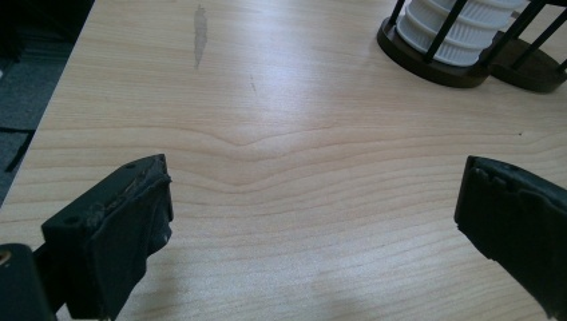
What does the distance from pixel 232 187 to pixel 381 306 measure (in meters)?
0.080

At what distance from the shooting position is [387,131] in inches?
7.34

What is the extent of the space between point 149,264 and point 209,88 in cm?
10.8

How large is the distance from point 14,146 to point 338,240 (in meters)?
1.107

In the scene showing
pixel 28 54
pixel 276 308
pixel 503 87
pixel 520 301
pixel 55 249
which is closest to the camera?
pixel 55 249

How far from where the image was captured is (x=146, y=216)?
7.1 cm

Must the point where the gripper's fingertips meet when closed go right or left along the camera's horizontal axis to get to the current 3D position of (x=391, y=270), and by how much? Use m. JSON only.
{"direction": "right", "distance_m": 0.037}

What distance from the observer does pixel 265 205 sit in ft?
0.434

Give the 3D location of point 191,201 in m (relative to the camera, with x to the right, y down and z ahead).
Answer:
(-0.040, 0.018, 0.126)

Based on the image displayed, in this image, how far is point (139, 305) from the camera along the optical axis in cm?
9.7

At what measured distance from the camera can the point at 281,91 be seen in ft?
0.624

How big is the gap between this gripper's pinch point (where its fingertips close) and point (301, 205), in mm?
27

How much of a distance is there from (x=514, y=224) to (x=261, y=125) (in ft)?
0.405

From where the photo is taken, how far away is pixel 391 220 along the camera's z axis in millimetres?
142

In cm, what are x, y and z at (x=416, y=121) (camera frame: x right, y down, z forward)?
(9.3, -2.8, 20.2)

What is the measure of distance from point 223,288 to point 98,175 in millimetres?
73

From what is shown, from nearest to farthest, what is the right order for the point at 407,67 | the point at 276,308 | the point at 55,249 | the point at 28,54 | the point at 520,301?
the point at 55,249 < the point at 276,308 < the point at 520,301 < the point at 407,67 < the point at 28,54

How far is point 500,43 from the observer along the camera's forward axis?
0.245 metres

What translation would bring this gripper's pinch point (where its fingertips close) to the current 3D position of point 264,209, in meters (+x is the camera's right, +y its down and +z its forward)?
(-0.018, 0.014, 0.017)

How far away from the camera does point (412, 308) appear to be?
11.6 centimetres

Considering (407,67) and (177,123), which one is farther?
(407,67)

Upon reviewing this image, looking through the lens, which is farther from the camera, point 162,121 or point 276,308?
point 162,121

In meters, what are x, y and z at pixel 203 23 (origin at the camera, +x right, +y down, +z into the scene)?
(-0.062, -0.107, 0.226)

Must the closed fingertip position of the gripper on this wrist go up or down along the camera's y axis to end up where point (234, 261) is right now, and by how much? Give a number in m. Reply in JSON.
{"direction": "down", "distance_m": 0.032}

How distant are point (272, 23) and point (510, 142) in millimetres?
209

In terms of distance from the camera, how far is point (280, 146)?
0.518ft

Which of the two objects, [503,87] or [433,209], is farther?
[503,87]
